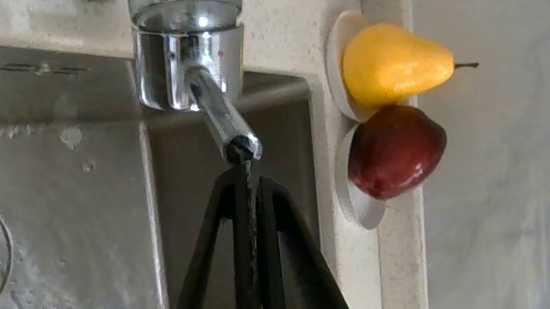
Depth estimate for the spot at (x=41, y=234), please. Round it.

roughly 0.43 meters

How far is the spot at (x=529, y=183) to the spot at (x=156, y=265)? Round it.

roughly 0.40 meters

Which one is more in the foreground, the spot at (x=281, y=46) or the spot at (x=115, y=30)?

the spot at (x=115, y=30)

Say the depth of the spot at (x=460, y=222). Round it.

roughly 0.54 meters

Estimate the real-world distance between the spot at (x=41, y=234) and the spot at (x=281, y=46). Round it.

roughly 0.28 meters

